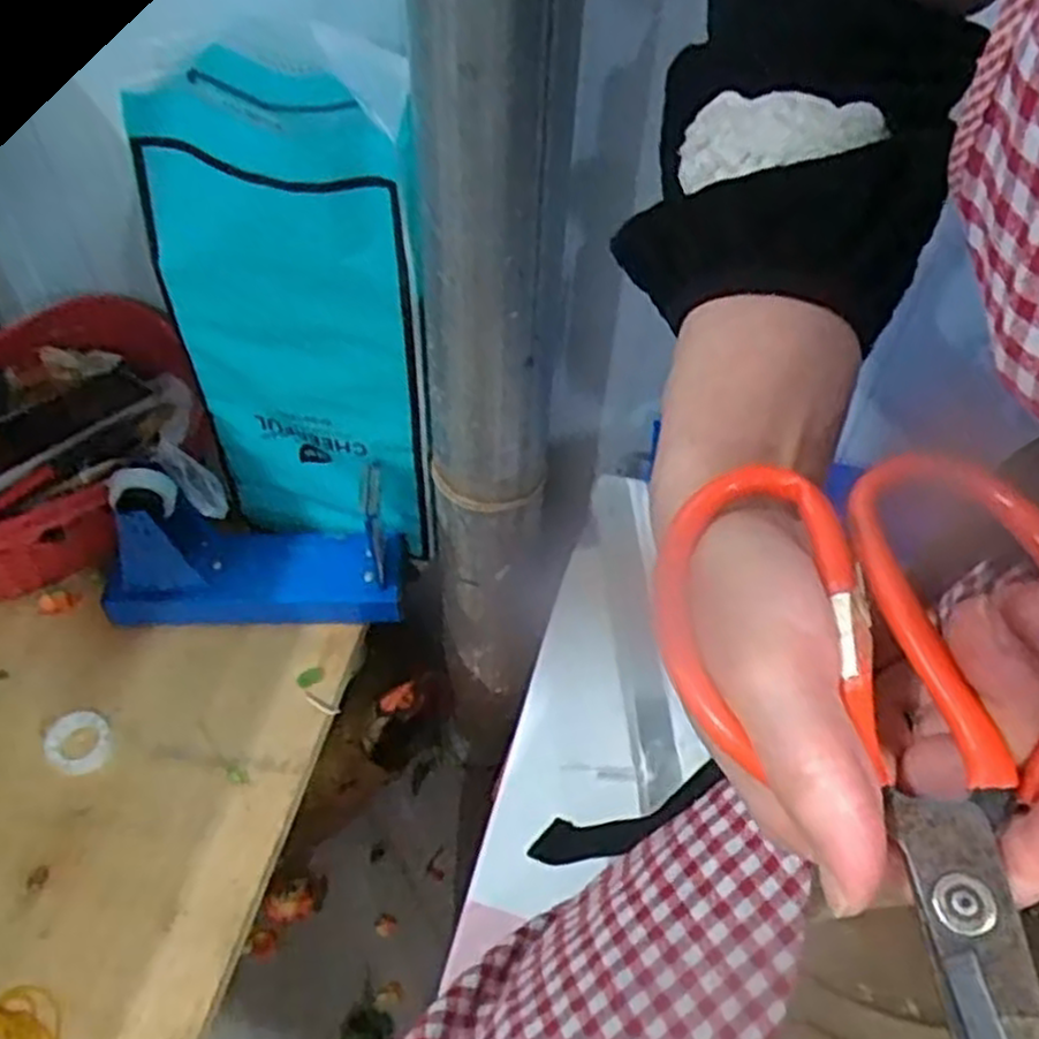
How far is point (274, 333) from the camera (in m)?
0.503
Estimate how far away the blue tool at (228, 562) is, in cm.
59.7
